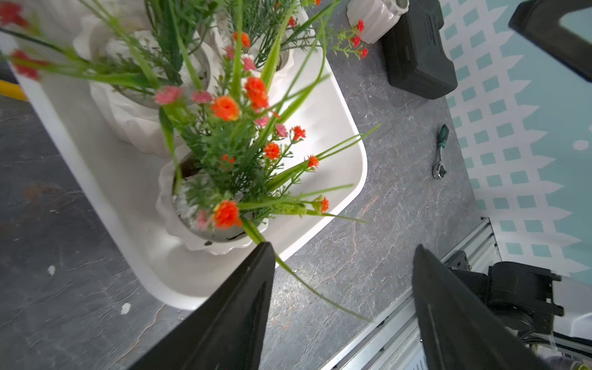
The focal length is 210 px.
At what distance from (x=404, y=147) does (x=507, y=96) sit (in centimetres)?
30.8

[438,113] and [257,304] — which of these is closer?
[257,304]

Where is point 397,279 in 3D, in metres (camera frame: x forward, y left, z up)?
(0.365, -0.178, -0.167)

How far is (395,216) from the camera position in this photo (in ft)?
1.276

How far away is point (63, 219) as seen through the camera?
15.8cm

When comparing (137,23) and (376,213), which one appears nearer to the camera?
(137,23)

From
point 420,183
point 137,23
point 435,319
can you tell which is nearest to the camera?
point 435,319

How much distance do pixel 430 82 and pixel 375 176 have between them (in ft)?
0.737

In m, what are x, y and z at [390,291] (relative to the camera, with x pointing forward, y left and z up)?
(0.354, -0.161, -0.181)

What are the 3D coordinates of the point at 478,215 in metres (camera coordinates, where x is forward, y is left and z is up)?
(0.561, -0.493, -0.096)

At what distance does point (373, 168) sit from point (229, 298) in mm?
360

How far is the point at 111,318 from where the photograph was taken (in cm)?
16.3

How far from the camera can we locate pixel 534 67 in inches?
17.61

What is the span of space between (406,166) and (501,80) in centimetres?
33.3

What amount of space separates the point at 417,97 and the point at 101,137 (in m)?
0.557

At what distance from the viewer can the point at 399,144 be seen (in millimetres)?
422

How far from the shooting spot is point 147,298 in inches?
6.96

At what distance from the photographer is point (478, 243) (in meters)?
0.511

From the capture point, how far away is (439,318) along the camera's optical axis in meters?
0.071

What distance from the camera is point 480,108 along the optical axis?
526 millimetres

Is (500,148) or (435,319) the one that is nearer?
(435,319)

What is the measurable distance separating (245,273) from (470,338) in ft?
0.221

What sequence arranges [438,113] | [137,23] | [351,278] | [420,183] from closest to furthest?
[137,23] → [351,278] → [420,183] → [438,113]
